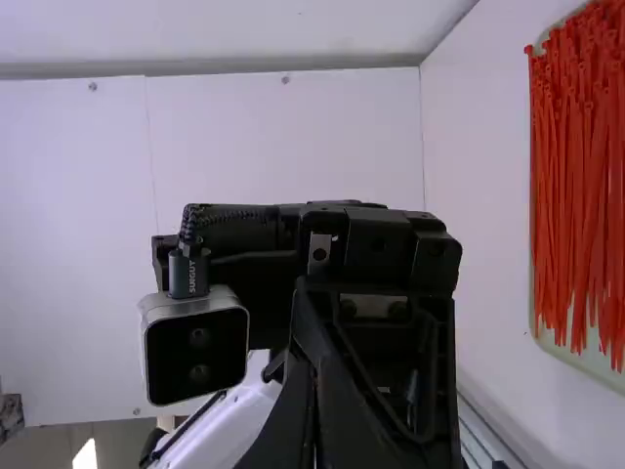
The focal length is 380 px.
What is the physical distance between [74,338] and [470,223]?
2.824 ft

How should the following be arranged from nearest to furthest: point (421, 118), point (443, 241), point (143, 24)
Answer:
1. point (443, 241)
2. point (143, 24)
3. point (421, 118)

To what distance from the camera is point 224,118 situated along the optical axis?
83.4 cm

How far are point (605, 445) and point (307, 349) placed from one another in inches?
16.46

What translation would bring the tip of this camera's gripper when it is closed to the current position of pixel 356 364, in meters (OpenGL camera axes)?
(0.014, -0.007, -0.033)

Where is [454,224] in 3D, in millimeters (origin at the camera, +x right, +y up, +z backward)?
(265, 28, -720)

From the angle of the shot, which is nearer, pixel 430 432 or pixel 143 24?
pixel 430 432

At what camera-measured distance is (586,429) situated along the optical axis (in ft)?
1.347

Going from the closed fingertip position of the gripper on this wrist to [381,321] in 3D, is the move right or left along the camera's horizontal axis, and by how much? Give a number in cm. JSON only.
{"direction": "right", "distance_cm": 2.6}

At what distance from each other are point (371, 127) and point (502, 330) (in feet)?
1.654

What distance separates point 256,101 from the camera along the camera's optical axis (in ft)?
2.744

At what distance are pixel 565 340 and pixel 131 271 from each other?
0.805 m

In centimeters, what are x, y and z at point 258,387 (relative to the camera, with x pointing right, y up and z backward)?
(-4.1, -11.0, -28.3)

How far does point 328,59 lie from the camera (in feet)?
2.736

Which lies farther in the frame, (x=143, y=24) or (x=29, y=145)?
(x=29, y=145)

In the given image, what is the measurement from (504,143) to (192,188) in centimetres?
61.4

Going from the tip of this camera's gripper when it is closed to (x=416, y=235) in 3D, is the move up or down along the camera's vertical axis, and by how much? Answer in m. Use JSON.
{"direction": "up", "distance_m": 0.036}

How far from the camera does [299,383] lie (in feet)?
0.253

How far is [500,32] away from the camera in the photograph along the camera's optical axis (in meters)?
0.535

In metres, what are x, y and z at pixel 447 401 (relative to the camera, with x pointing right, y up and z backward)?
(0.043, -0.052, -0.122)

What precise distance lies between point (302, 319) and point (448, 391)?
0.058 meters

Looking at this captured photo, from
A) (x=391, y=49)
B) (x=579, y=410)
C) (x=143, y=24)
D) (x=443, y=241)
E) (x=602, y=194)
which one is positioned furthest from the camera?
(x=391, y=49)

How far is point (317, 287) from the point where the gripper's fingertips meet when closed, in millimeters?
61

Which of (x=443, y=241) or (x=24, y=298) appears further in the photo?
(x=24, y=298)

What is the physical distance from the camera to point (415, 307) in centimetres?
15.4

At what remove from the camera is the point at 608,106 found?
13.71 inches

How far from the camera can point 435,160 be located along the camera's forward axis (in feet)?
2.617
